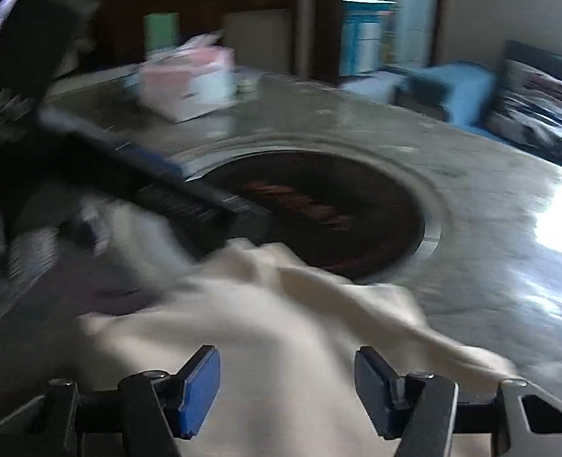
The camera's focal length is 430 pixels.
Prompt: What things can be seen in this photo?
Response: Cream fabric, dark round shape with a pale rim, shiny grey surface, pink and white item, blue seat, black gripper parts

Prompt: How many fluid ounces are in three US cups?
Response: 24 fluid ounces

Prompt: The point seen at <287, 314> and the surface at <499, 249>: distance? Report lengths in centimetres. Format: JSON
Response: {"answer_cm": 20.4}

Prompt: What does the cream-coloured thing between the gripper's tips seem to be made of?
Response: It seems to be made of soft fabric.

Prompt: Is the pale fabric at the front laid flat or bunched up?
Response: It is bunched up, with raised folds and creases.

